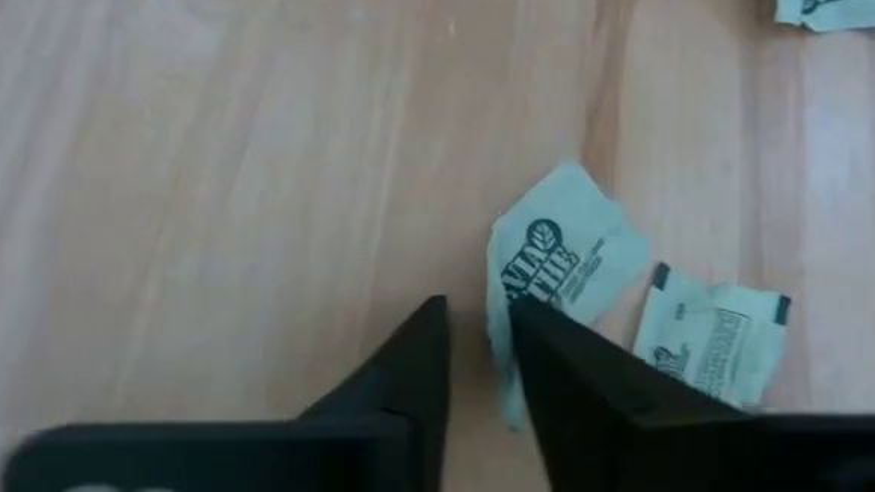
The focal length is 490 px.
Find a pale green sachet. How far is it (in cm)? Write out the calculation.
Location: (711, 328)
Edge pixels: (642, 319), (781, 356)
Size in pixels = √((781 − 642)² + (356 − 319)²) = 144 px
True size ≈ 3.4 cm
Distance from the camera = focal length × true size ÷ size in pixels = 490 × 3.4 ÷ 144 = 11.6 cm
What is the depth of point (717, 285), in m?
0.123
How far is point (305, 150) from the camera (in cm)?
10.9
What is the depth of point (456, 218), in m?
0.113
